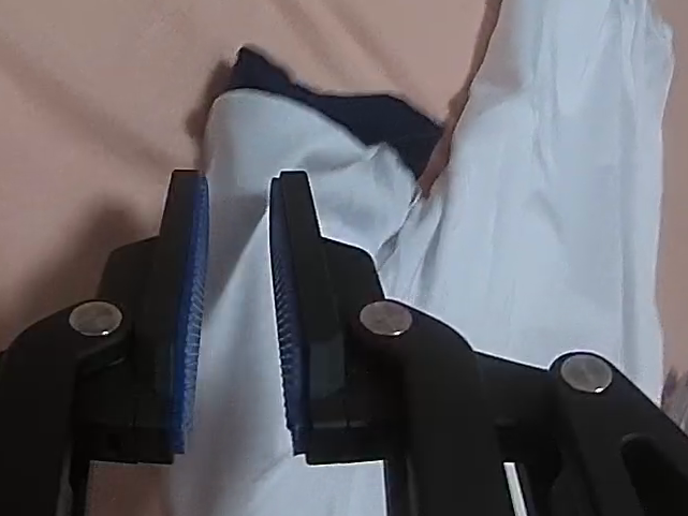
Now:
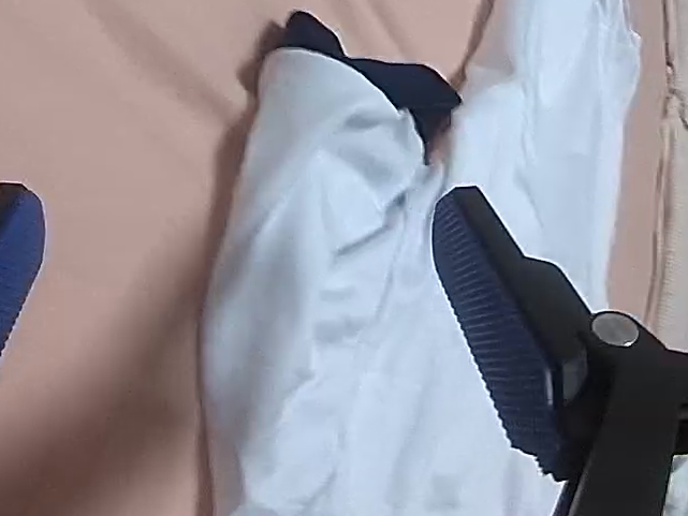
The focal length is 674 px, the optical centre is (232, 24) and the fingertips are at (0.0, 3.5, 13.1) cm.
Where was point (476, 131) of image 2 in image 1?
[477, 156]
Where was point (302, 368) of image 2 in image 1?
[272, 450]
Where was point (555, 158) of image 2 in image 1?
[581, 171]
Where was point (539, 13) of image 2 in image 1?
[551, 17]
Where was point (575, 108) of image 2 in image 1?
[601, 115]
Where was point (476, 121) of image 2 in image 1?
[477, 145]
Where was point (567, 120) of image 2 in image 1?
[592, 129]
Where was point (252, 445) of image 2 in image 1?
out of view
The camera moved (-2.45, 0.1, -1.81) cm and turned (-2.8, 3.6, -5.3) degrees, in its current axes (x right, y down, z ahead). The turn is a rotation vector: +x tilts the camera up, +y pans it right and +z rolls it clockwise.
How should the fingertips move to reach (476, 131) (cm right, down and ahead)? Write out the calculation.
In image 1: (477, 156)
Lens distortion: noticeable, but triangulation still works here
With the camera's turn undone = (477, 156) rotated by (2.8, -3.6, 5.3) degrees = (417, 139)
Parallax in x = 417 - 476 = -59 px
Pixels from centre = 417 - 232 = 185 px
Depth = (focal length * move right - pixels from centre * move ahead) / parallax = (674 * (-2.45) - 185 * (-1.81)) / (-59) = (-1651.3 - (-334.85)) / (-59) = -1316.45 / (-59) = 22.3 cm
Right of the camera: about 8.6 cm
Down from the camera: about 3.7 cm
From the fingertips = (right, down, depth) - fingertips = (8.6, 3.7, 22.3) - (0.0, 3.5, 13.1) = (8.6, 0.2, 9.2) cm
Is that point where the fingertips would close? no
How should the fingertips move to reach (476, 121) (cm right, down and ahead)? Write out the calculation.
In image 1: (477, 145)
Lens distortion: noticeable, but triangulation still works here
With the camera's turn undone = (477, 145) rotated by (2.8, -3.6, 5.3) degrees = (418, 129)
Parallax in x = 418 - 476 = -58 px
Pixels from centre = 418 - 232 = 186 px
Depth = (focal length * move right - pixels from centre * move ahead) / parallax = (674 * (-2.45) - 186 * (-1.81)) / (-58) = (-1651.3 - (-336.66)) / (-58) = -1314.64 / (-58) = 22.7 cm
Right of the camera: about 8.6 cm
Down from the camera: about 3.4 cm
From the fingertips = (right, down, depth) - fingertips = (8.6, 3.4, 22.7) - (0.0, 3.5, 13.1) = (8.6, -0.1, 9.6) cm
Is that point where the fingertips would close? no
